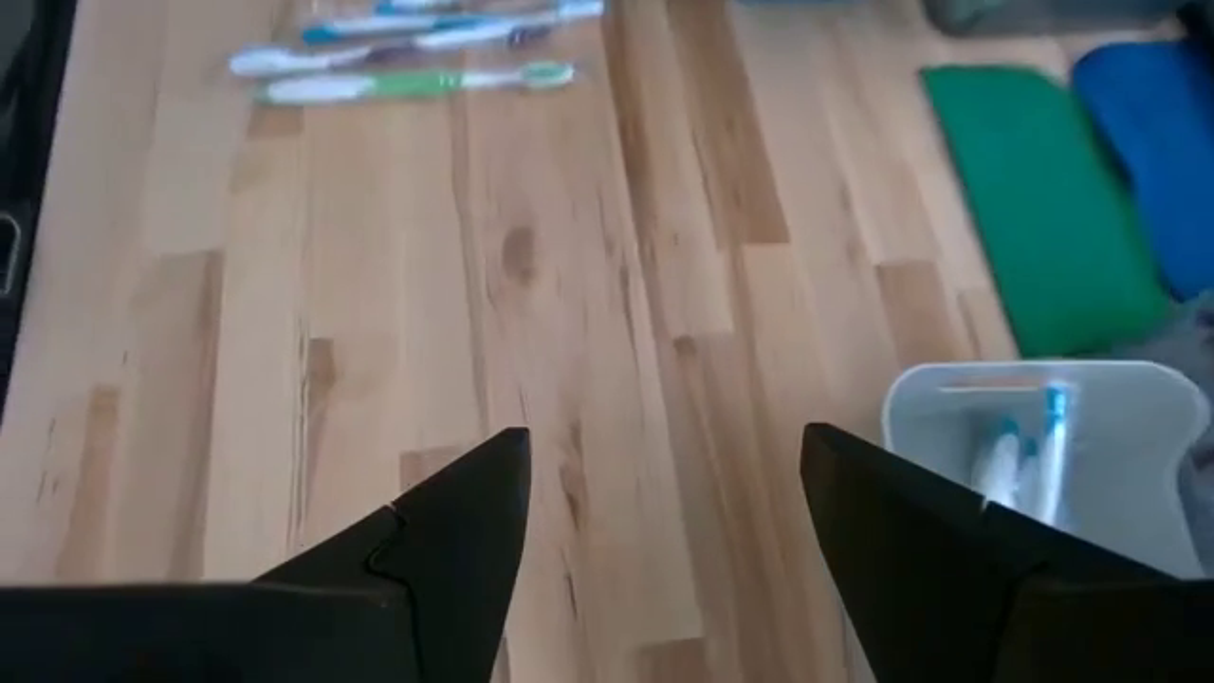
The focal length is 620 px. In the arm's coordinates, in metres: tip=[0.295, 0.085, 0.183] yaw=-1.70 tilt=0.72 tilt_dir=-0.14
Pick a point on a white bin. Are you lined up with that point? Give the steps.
White bin: pixel (1140, 420)
Where the gripper would land, going straight down: (637, 523)
Gap right in the image ≈ 0.218 m
Gap up in the image ≈ 0.040 m
Image right, in the arm's axes = (cos(yaw), sin(yaw)) = (cos(-1.70), sin(-1.70)) = (-0.129, -0.992)
Image up, in the arm's axes = (-sin(yaw), cos(yaw)) = (0.992, -0.129)
Move = gap right * image right + gap up * image up = 0.218 * (-0.129, -0.992) + 0.040 * (0.992, -0.129) = (0.012, -0.221) m
Target = tip + move = (0.295, 0.085) + (0.012, -0.221) = (0.307, -0.136) m
Length of the move = sqrt(0.012^2 + (-0.221)^2) = 0.221 m
Lined up (within 0.02 m)? 0.221 >= 0.02, so no
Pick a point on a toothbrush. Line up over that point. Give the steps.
Toothbrush: pixel (331, 88)
Where the gripper would land, going straight down: (637, 523)
Gap right in the image ≈ -0.181 m
Gap up in the image ≈ 0.244 m
Image right, in the arm's axes = (cos(yaw), sin(yaw)) = (cos(-1.70), sin(-1.70)) = (-0.129, -0.992)
Image up, in the arm's axes = (-sin(yaw), cos(yaw)) = (0.992, -0.129)
Move = gap right * image right + gap up * image up = -0.181 * (-0.129, -0.992) + 0.244 * (0.992, -0.129) = (0.265, 0.148) m
Target = tip + move = (0.295, 0.085) + (0.265, 0.148) = (0.560, 0.233) m
Length of the move = sqrt(0.265^2 + 0.148^2) = 0.304 m
Lined up before the move (within 0.02 m)? 0.304 >= 0.02, so no
